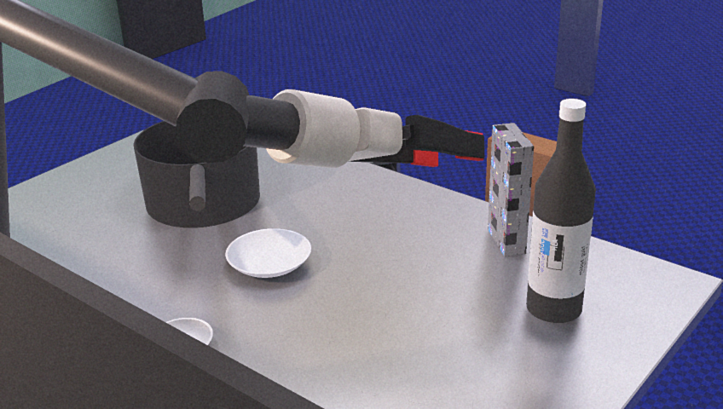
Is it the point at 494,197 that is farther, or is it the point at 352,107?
the point at 494,197

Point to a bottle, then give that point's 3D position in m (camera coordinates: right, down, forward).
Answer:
(562, 224), at (0.252, 0.025, 1.124)

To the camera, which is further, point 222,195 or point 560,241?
point 222,195

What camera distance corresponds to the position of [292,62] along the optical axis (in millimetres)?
4412

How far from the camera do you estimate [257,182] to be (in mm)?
1499

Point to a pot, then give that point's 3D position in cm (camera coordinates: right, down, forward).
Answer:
(172, 181), at (-29.7, -3.6, 140.6)

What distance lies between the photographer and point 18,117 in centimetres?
390.9

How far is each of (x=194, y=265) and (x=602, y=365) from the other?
0.61 meters

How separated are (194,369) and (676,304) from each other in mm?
832

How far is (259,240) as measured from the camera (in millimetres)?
1378

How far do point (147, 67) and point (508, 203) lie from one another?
0.72 metres

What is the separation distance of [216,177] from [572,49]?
279.5 centimetres

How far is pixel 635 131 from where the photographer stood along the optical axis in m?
3.60

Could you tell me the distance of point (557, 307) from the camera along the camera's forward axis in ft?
3.89

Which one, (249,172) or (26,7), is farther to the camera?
(249,172)

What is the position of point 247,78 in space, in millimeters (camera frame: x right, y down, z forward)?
(-539, -596, 4236)

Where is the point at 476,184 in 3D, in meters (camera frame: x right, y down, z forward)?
(0.416, -0.073, 3.244)

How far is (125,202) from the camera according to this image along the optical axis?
152.8cm

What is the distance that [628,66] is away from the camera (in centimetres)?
424.0
